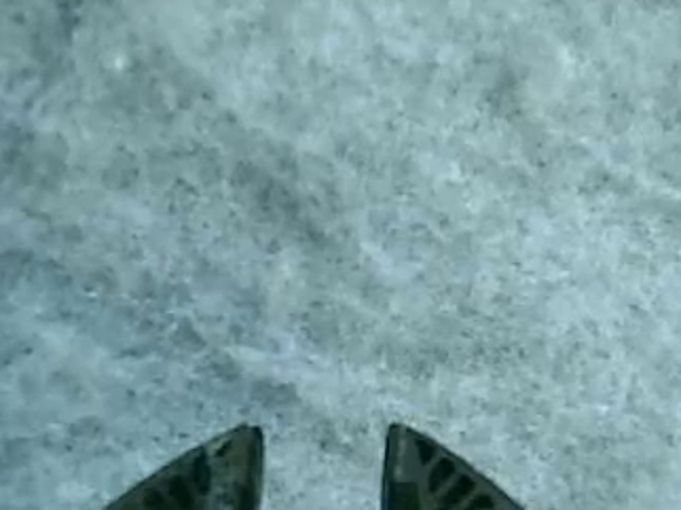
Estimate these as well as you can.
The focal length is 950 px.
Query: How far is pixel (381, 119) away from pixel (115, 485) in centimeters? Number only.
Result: 6.9
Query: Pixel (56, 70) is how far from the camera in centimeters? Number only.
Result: 14.0
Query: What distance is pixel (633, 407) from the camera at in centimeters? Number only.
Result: 15.7
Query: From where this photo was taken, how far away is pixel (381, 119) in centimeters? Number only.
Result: 15.3
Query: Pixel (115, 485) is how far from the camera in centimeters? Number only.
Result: 13.2
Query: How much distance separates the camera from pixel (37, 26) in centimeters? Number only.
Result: 14.0
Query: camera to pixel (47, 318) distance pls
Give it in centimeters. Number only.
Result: 13.4
